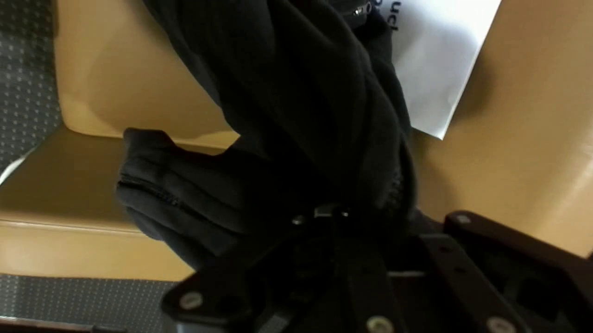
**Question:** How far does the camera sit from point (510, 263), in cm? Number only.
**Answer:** 10.6

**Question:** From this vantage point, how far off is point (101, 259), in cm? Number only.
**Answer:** 48.3

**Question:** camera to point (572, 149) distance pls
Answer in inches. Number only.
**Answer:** 12.4

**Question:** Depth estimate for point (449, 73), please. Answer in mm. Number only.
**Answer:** 332

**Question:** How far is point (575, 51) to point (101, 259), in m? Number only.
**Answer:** 0.601

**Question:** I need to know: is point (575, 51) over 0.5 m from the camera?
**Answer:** no

